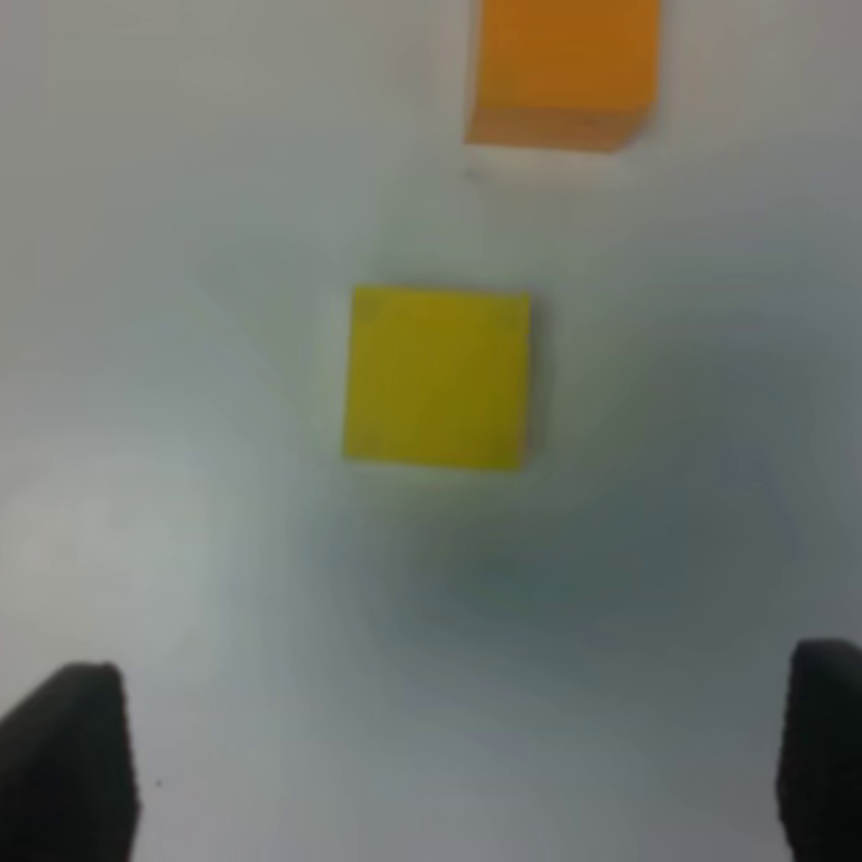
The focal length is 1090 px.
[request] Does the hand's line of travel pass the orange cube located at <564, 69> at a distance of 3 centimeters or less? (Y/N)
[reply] N.
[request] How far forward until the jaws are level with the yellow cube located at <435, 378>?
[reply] About 13.1 centimeters.
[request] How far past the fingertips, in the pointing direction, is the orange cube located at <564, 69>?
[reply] About 16.2 centimeters.
